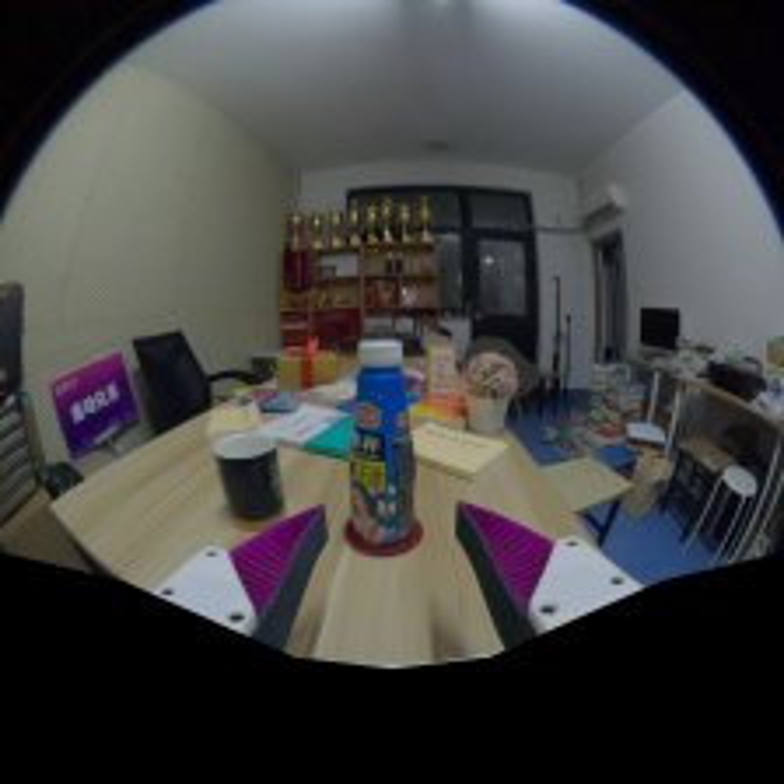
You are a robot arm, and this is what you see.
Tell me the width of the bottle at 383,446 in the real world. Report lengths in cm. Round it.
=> 5 cm.
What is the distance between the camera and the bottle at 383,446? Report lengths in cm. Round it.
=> 28 cm.
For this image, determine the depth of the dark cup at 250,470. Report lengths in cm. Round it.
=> 30 cm.
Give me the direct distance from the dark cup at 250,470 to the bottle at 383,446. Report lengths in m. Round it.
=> 0.16 m.
